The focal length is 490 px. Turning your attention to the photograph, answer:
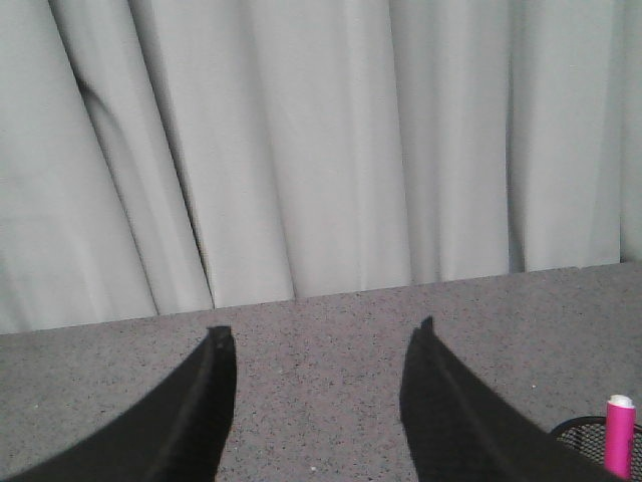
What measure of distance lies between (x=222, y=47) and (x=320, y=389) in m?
0.367

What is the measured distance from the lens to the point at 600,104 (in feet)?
1.894

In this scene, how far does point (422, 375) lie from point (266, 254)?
0.536 m

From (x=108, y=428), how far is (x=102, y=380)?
1.747 ft

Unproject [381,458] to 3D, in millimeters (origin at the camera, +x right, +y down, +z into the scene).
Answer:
(51, 202, 425)

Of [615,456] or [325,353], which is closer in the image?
[615,456]

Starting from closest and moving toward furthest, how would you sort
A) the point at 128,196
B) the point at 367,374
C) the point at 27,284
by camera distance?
the point at 367,374
the point at 128,196
the point at 27,284

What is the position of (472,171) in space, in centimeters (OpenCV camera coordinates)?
(18.6, -6.1, 61.0)

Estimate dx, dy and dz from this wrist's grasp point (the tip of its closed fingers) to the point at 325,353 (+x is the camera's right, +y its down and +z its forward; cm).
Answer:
(0.5, 11.5, 43.5)

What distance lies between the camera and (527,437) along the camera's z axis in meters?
0.073

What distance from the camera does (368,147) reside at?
1.858ft

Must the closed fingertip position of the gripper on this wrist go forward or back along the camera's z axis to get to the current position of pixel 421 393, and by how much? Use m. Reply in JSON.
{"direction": "back", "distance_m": 0.018}

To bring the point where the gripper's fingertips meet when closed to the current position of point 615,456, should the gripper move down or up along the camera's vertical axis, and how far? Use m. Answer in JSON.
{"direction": "down", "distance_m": 0.112}

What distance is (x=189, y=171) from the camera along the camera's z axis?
0.567m

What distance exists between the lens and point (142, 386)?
0.527m

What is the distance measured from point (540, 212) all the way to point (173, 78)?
476 mm

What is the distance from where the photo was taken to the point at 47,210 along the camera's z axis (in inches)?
23.19

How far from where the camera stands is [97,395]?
1.712ft

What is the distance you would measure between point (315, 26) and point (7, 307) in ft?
1.697

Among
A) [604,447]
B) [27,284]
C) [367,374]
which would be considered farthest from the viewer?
[27,284]

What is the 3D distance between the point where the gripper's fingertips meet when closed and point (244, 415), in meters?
0.403

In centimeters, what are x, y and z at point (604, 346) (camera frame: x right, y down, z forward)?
(29.9, 13.3, 52.9)

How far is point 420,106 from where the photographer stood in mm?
595

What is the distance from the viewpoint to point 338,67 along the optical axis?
55.8 centimetres

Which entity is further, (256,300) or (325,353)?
(256,300)

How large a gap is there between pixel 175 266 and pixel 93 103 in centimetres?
20.9

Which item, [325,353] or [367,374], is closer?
[367,374]
